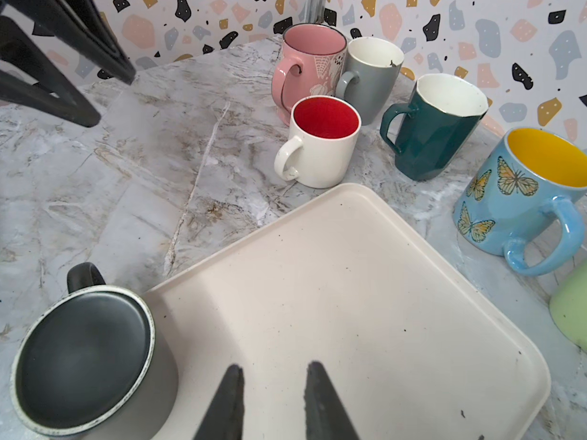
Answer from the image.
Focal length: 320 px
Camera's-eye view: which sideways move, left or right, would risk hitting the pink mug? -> Right
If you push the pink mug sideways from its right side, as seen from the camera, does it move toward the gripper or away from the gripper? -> Toward the gripper
